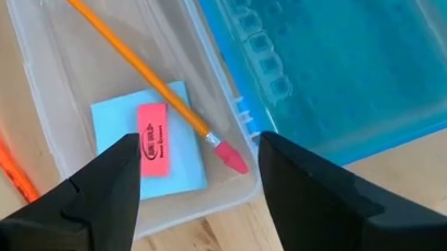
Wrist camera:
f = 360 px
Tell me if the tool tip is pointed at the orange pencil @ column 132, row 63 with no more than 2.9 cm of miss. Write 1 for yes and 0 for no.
0
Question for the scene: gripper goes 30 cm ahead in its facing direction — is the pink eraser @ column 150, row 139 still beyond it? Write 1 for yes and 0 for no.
0
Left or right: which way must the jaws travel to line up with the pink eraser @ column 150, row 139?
left
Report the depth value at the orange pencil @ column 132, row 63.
about 27.1 cm
